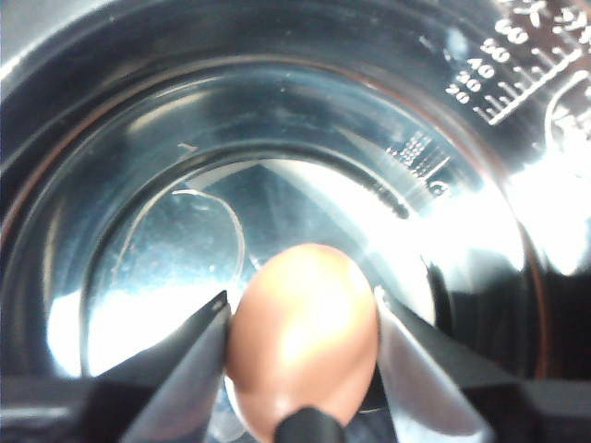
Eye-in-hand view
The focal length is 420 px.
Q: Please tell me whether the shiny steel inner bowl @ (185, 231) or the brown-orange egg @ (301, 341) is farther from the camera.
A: The shiny steel inner bowl
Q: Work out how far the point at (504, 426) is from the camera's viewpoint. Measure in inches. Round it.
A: Roughly 3 inches
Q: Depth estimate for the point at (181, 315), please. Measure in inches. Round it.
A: Roughly 7 inches
